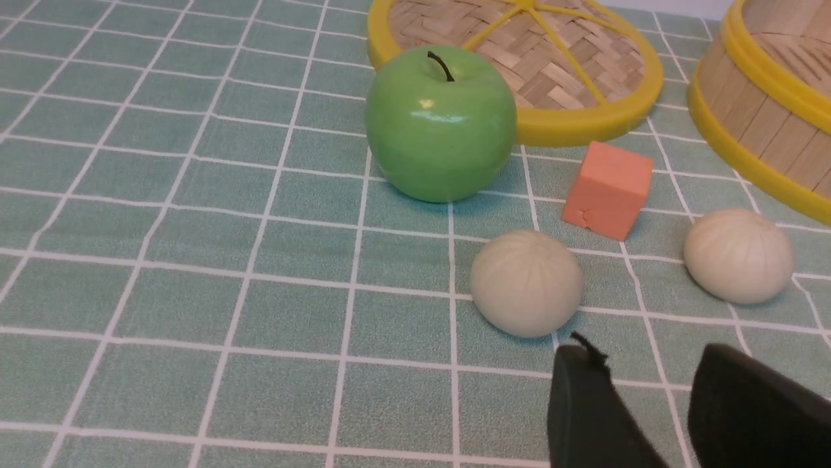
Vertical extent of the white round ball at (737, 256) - 0.04 meters
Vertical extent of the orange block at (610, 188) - 0.03 meters
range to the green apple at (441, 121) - 0.28 meters
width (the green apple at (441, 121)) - 0.08 meters
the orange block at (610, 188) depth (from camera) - 0.30 meters
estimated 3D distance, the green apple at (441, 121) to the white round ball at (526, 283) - 0.09 meters
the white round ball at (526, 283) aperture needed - 0.05 meters
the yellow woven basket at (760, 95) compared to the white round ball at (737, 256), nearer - the white round ball
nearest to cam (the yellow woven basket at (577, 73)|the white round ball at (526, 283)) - the white round ball
